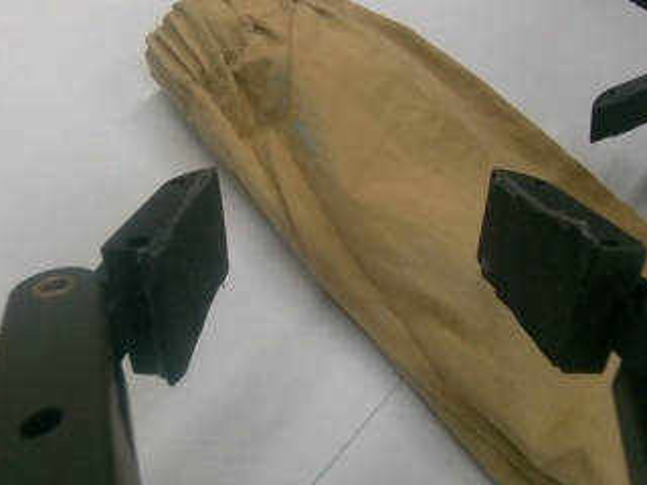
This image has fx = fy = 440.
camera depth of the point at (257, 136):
20.6 cm
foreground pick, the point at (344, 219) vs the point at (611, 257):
The point at (611, 257)
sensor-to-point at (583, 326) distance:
8.0 cm
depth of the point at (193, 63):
20.3 cm
